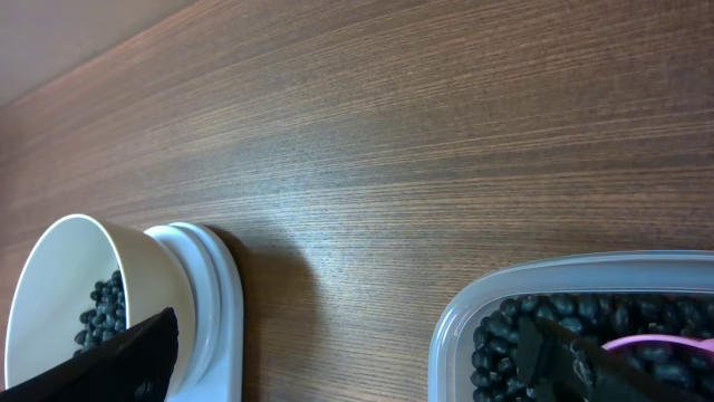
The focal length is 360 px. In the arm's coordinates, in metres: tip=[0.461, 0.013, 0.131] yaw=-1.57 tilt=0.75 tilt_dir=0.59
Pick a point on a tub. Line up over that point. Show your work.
Tub: at (536, 287)
Going straight down, the gripper lands at: (462, 294)
Gap right in the picture ≈ 0.042 m
Gap up in the picture ≈ 0.009 m
Picture right, in the arm's axes = (cos(yaw), sin(yaw)) = (cos(-1.57), sin(-1.57)) = (0.001, -1.000)
Picture up, in the arm's axes = (-sin(yaw), cos(yaw)) = (1.000, 0.001)
Move = gap right · picture right + gap up · picture up = 0.042 · (0.001, -1.000) + 0.009 · (1.000, 0.001) = (0.009, -0.042) m
Target = tip + move = (0.461, 0.013) + (0.009, -0.042) = (0.470, -0.029) m
Distance to move = √(0.009² + (-0.042)²) = 0.043 m
Lined up already (within 0.02 m)? 0.043 ≥ 0.02, so no
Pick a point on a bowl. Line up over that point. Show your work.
Bowl: at (56, 280)
Going straight down, the gripper lands at: (462, 294)
Gap right in the picture ≈ -0.321 m
Gap up in the picture ≈ 0.002 m
Picture right, in the arm's axes = (cos(yaw), sin(yaw)) = (cos(-1.57), sin(-1.57)) = (0.001, -1.000)
Picture up, in the arm's axes = (-sin(yaw), cos(yaw)) = (1.000, 0.001)
Move = gap right · picture right + gap up · picture up = -0.321 · (0.001, -1.000) + 0.002 · (1.000, 0.001) = (0.002, 0.321) m
Target = tip + move = (0.461, 0.013) + (0.002, 0.321) = (0.463, 0.334) m
Distance to move = √(0.002² + 0.321²) = 0.321 m
Lined up already (within 0.02 m)? 0.321 ≥ 0.02, so no
